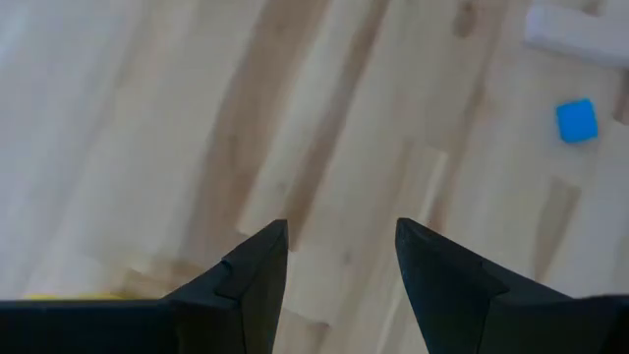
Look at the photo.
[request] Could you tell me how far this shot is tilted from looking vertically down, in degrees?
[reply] approx. 9°
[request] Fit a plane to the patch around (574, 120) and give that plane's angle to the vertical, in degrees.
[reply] approx. 36°
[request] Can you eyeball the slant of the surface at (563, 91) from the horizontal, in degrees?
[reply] approx. 0°
